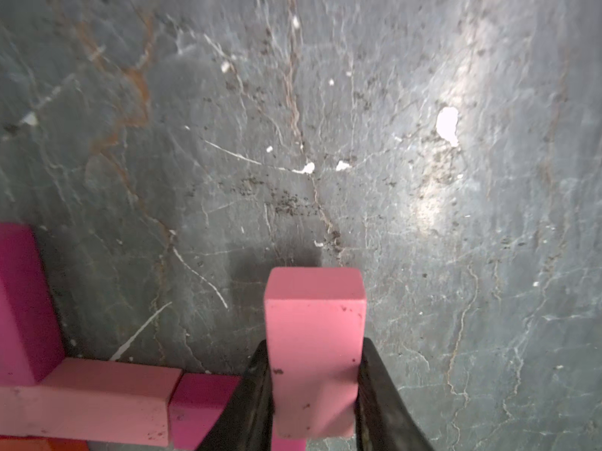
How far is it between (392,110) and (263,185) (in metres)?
0.05

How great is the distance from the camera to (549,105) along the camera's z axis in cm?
8.0

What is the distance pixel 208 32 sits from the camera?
0.253 ft

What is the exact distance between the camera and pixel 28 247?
10.0 cm

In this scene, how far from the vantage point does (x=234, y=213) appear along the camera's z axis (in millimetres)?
97

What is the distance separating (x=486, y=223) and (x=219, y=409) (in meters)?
0.13

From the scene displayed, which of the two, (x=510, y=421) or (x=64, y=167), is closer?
(x=64, y=167)

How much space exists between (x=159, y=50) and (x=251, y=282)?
82mm

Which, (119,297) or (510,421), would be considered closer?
(119,297)

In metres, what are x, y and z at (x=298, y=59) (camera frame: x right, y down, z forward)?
(-0.001, -0.050, 0.079)

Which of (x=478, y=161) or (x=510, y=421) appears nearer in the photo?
(x=478, y=161)

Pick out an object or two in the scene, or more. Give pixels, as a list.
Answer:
- light pink block [315,300]

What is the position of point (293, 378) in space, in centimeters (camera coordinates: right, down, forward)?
(-0.2, 4.4, 7.9)

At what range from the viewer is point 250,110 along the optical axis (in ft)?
0.28

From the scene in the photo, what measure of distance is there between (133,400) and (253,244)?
8.1 centimetres

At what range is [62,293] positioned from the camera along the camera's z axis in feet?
0.37

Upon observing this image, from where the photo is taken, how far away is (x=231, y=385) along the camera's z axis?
0.12 meters

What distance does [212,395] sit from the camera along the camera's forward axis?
0.12 meters
